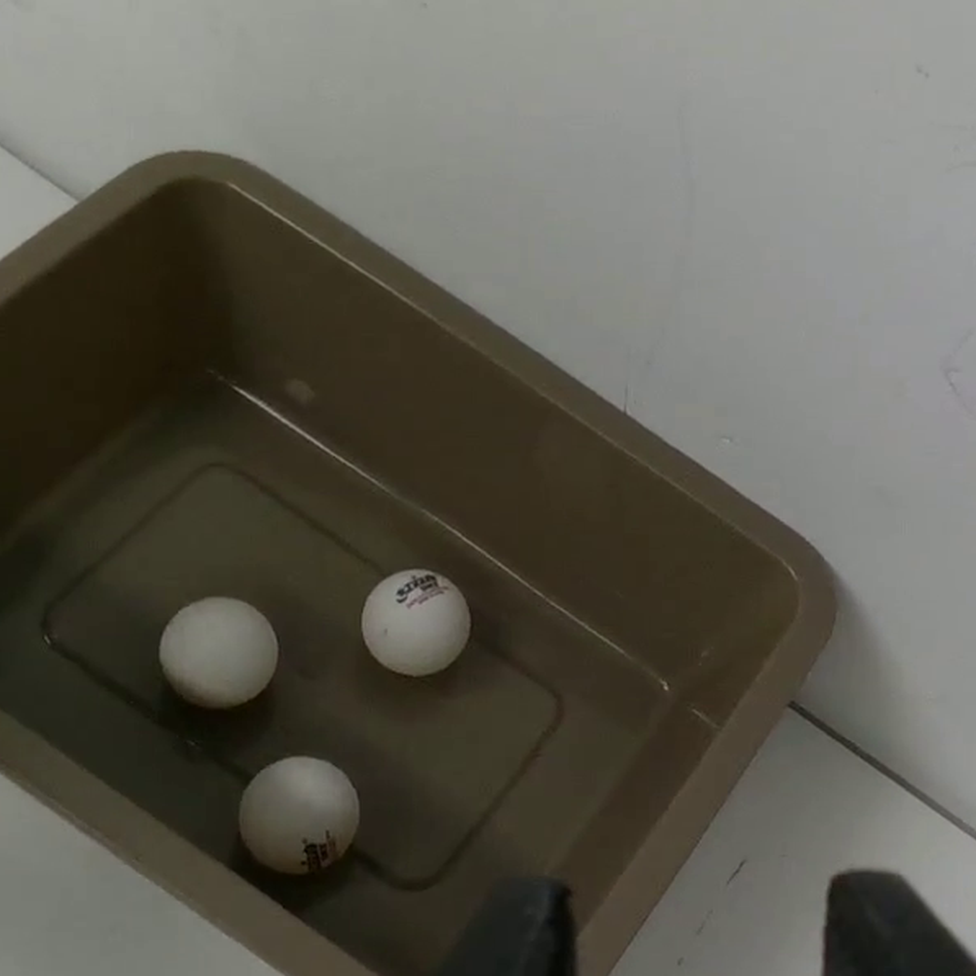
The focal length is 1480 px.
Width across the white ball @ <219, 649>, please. 1.5 inches.
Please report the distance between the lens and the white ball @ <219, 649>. 20.0 inches.
